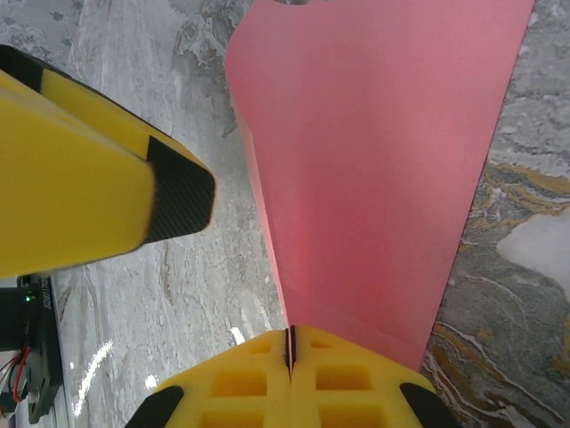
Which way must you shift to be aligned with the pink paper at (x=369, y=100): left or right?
Right

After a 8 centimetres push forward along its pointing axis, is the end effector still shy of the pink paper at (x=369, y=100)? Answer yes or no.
No

